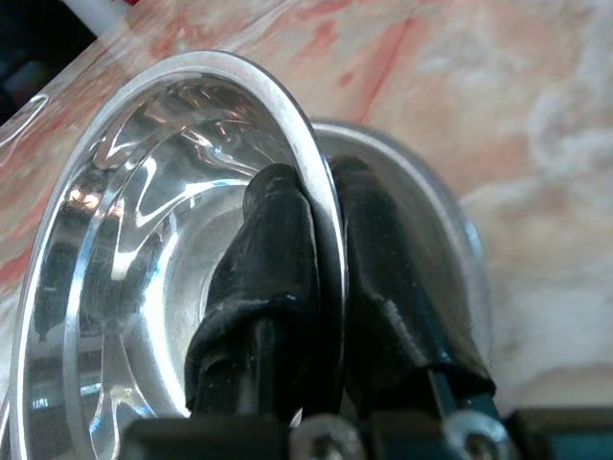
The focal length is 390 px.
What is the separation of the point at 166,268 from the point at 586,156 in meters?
0.161

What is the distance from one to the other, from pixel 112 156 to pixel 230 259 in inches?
4.38

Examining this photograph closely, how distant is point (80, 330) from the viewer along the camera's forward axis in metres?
0.154

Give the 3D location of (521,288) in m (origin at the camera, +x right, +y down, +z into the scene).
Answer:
(0.065, 0.020, 0.115)

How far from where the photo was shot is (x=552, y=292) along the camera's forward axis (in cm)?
11.1

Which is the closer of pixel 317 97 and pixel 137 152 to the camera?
pixel 137 152

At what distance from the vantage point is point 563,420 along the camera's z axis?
0.056m

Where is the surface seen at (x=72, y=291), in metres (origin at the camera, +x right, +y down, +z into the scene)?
(-0.095, 0.029, 0.157)

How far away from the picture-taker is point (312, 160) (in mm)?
75

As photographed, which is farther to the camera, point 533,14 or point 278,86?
point 533,14

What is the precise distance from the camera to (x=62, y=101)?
1.937 feet

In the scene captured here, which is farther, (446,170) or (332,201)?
(446,170)

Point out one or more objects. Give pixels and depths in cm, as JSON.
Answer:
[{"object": "steel bowl", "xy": [172, 248], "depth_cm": 15.8}]

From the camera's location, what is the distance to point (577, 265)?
0.112 m

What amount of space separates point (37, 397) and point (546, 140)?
0.209 meters

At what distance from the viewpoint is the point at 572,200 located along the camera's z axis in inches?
4.86

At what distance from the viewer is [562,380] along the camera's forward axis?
99mm

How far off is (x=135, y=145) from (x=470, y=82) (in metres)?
0.149
